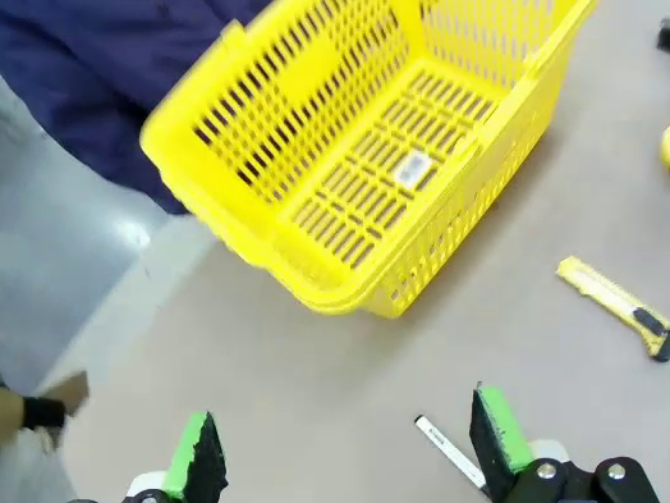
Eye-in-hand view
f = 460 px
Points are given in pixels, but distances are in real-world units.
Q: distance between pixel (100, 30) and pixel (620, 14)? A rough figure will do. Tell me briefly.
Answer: Going straight from pixel (100, 30) to pixel (620, 14) covers 66 centimetres.
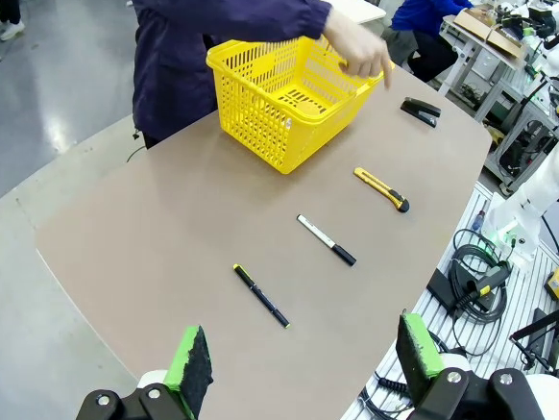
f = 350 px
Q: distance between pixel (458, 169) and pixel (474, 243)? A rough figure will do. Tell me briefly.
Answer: Going straight from pixel (458, 169) to pixel (474, 243) covers 24 centimetres.
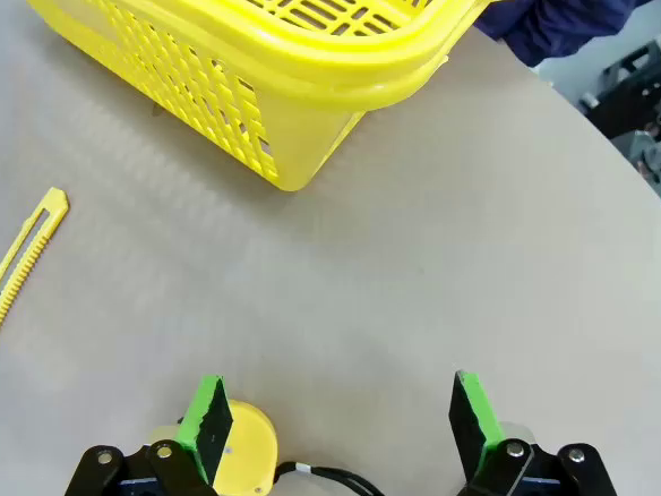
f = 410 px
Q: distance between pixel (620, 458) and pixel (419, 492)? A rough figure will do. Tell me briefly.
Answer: Going straight from pixel (620, 458) to pixel (419, 492) covers 19 centimetres.
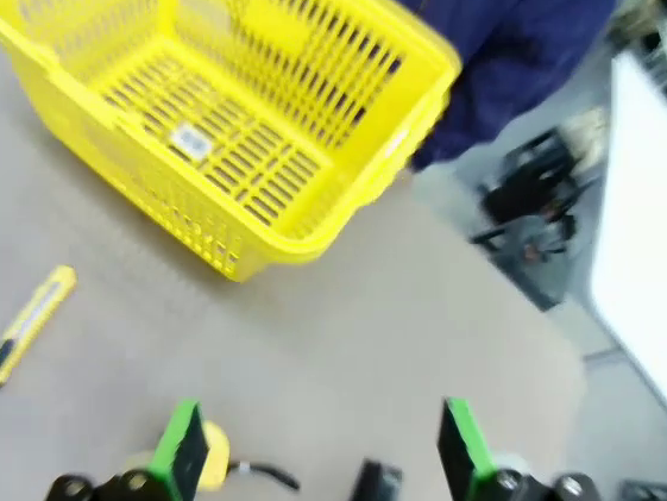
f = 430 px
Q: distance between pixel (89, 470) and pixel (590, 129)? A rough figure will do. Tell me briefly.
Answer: Going straight from pixel (89, 470) to pixel (590, 129) covers 195 centimetres.
